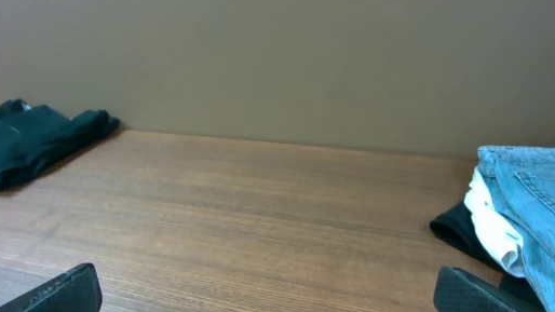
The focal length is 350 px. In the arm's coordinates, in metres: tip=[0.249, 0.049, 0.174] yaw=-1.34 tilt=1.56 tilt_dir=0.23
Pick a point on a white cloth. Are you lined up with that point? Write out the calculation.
White cloth: at (500, 240)
Spot straight below the gripper: below the image
Offset right in the image ≈ 0.231 m
Offset up in the image ≈ 0.217 m
Image right, in the arm's axes = (cos(yaw), sin(yaw)) = (cos(-1.34), sin(-1.34)) = (0.229, -0.973)
Image up, in the arm's axes = (-sin(yaw), cos(yaw)) = (0.973, 0.229)
Move = offset right * image right + offset up * image up = 0.231 * (0.229, -0.973) + 0.217 * (0.973, 0.229) = (0.264, -0.175) m
Goal = tip + move = (0.249, 0.049) + (0.264, -0.175) = (0.513, -0.126) m
Length of the move = sqrt(0.264^2 + (-0.175)^2) = 0.317 m
Lined up (within 0.02 m)? 0.317 >= 0.02, so no
